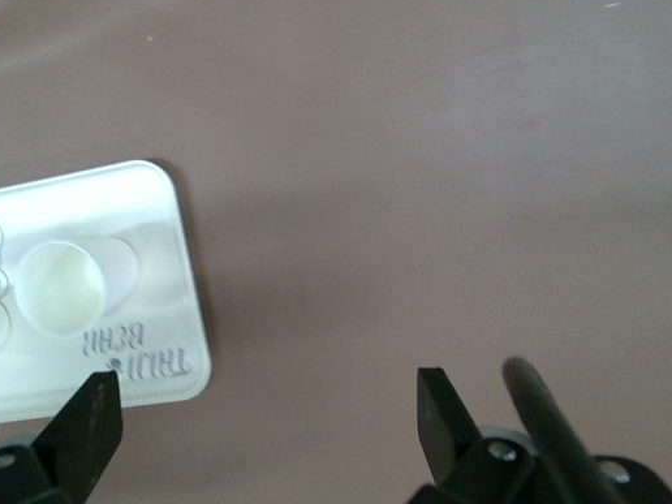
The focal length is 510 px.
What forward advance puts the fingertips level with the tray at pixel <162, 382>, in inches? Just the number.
11.3
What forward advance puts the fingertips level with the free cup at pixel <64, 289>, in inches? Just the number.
10.5
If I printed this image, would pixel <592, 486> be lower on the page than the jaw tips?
yes
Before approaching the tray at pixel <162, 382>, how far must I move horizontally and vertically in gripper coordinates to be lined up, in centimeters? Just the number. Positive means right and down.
(-11.6, 15.0)
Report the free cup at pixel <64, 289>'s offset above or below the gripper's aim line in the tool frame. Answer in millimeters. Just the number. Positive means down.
54
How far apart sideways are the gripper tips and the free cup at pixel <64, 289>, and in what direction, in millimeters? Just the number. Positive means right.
-191
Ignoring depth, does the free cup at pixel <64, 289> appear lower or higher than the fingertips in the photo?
higher
